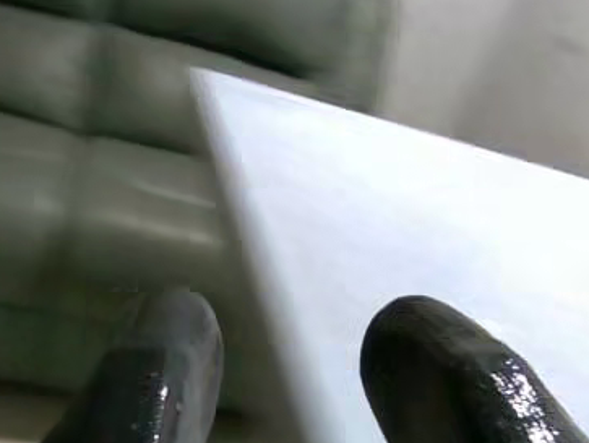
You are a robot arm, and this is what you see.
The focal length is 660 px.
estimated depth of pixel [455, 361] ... 3.0 inches
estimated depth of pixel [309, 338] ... 11.1 inches
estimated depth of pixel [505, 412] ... 2.7 inches
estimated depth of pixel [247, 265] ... 14.6 inches
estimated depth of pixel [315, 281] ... 13.4 inches
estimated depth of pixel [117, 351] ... 2.9 inches
